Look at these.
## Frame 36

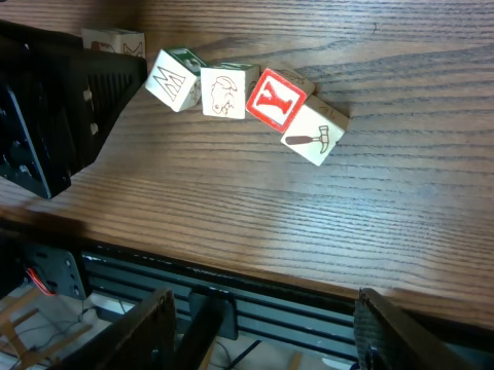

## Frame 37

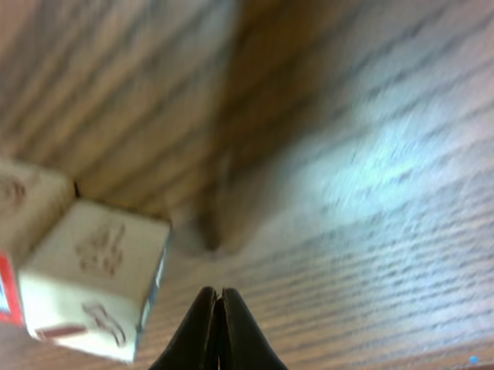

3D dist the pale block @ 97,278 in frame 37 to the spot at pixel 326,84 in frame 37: 7.0 centimetres
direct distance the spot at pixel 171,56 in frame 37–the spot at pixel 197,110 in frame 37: 1.4 centimetres
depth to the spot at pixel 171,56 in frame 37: 7.3 centimetres
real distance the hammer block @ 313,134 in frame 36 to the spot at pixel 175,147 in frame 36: 12.6 centimetres
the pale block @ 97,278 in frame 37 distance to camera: 7.8 centimetres
